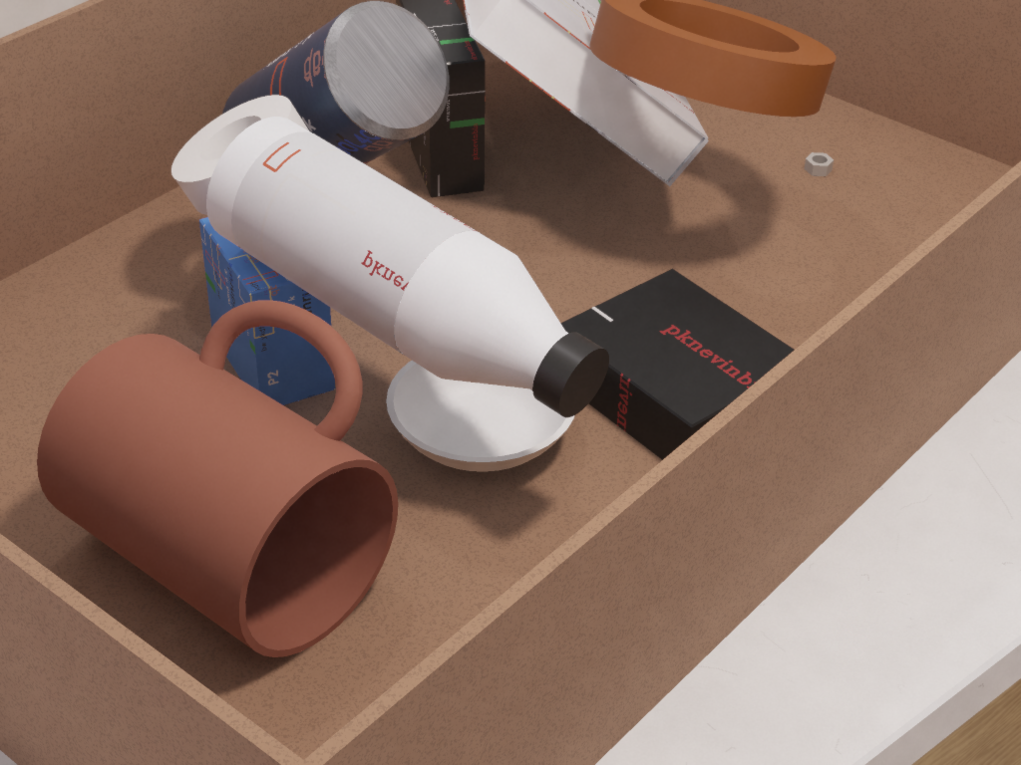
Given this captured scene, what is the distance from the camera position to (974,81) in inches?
36.32

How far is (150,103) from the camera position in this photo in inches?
34.01

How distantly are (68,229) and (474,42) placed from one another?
221mm

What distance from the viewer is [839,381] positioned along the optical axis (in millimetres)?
646

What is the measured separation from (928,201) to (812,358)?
12.63 inches

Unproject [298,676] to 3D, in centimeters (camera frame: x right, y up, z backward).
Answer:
(-7.9, -10.9, -64.6)

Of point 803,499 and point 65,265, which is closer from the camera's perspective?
point 803,499

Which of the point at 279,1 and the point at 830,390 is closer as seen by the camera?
the point at 830,390

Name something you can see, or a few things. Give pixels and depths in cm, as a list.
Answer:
- nut [819,164]: 91.8 cm
- book [587,80]: 81.2 cm

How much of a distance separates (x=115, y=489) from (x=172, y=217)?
275 millimetres

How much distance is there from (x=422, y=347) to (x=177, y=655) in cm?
14.8

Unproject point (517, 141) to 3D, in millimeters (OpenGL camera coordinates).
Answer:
(4, 131, -945)

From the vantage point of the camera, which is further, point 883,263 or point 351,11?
point 883,263

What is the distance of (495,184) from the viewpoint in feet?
2.99

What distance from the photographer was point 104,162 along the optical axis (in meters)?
0.86

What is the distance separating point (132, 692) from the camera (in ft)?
1.69

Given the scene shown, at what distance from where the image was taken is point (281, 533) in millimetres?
692

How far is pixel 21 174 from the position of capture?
820 mm
